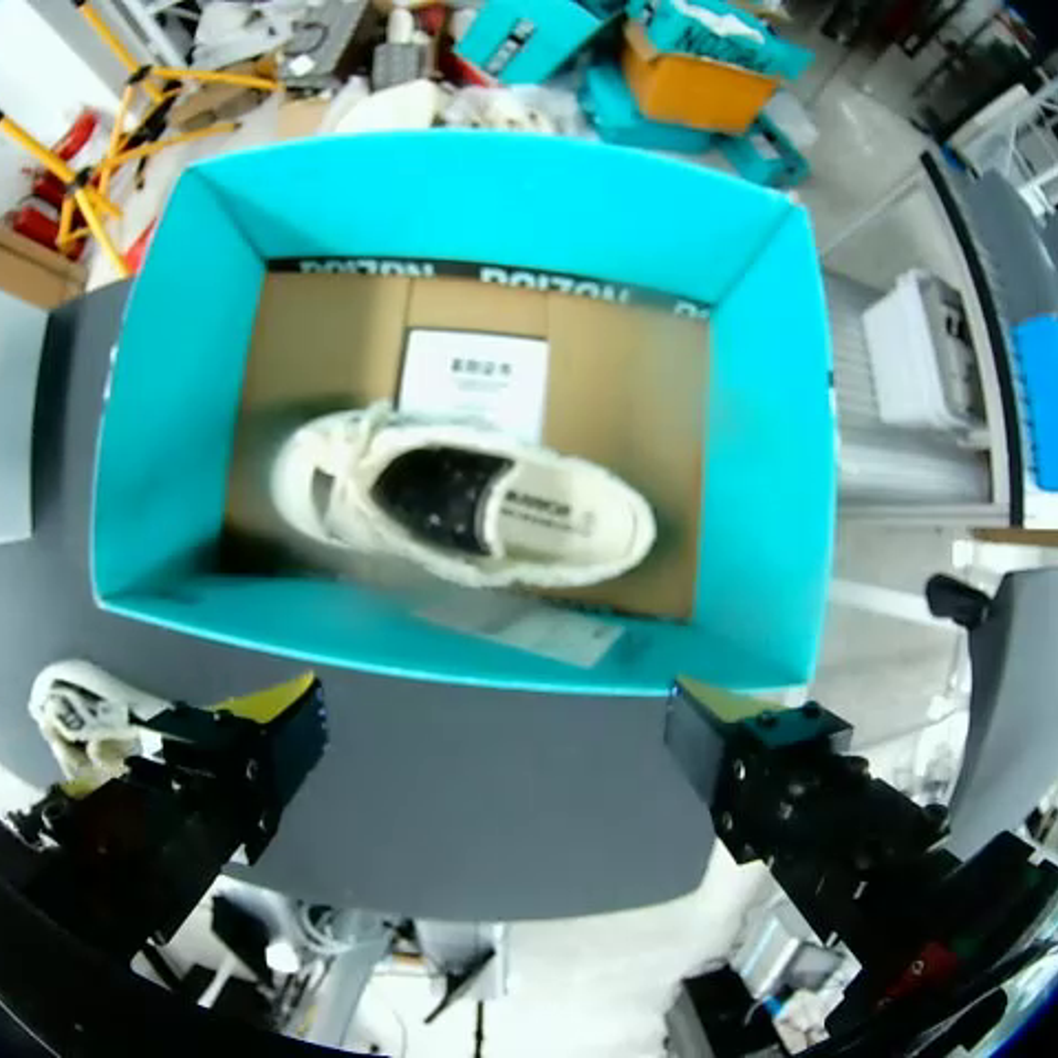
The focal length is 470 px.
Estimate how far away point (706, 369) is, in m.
0.343
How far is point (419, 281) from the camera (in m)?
0.341
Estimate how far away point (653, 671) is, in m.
0.214
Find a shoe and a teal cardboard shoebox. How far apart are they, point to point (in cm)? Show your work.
Shoe: pixel (486, 508), depth ≈ 27.9 cm
Teal cardboard shoebox: pixel (730, 247), depth ≈ 25.4 cm
Difference in the image plane ≈ 24.7 cm
Depth difference = 27.9 - 25.4 = 2.5 cm
Straight-line distance = √(difference in the image plane² + depth difference²) = √(24.7² + 2.5²) = 24.8 cm
